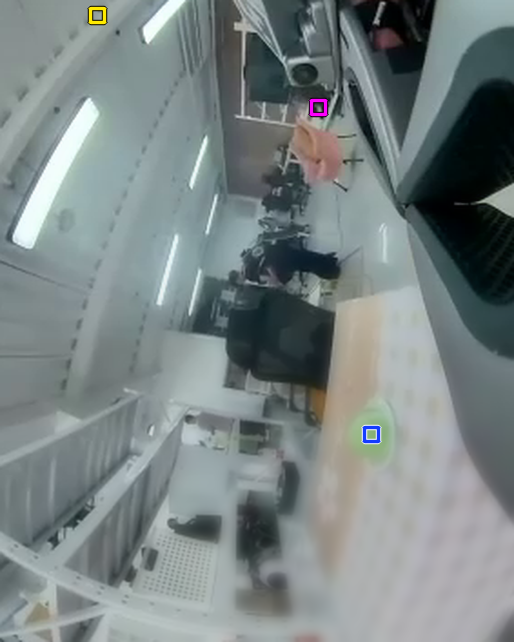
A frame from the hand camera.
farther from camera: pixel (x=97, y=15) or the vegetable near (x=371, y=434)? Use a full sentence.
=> Out of pixel (x=97, y=15) and the vegetable near (x=371, y=434), the one further from the camera is pixel (x=97, y=15).
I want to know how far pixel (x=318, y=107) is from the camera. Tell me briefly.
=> Measured from the camera, pixel (x=318, y=107) is 3.72 m away.
